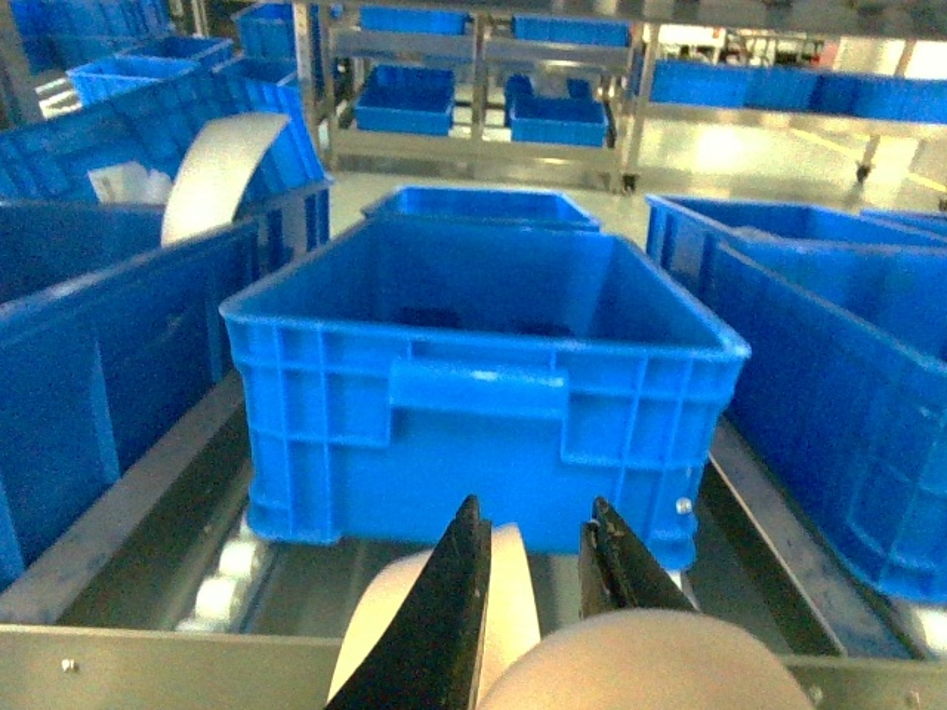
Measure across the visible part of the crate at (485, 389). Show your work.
Physical span ≈ 29.1 cm
Endpoints: (241, 372), (724, 406)
Span in pixels = √((724 − 241)² + (406 − 372)²) = 484 px
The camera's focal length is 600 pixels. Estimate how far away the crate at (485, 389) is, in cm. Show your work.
Depth = focal length × physical span / span in pixels = 600 × 29.1 / 484 = 36.1 cm
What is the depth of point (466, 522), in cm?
9.0
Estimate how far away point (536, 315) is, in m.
0.766
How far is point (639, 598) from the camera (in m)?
0.075
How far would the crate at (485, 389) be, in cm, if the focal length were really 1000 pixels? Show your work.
Depth = focal length × physical span / span in pixels = 1000 × 29.1 / 484 = 60.1 cm
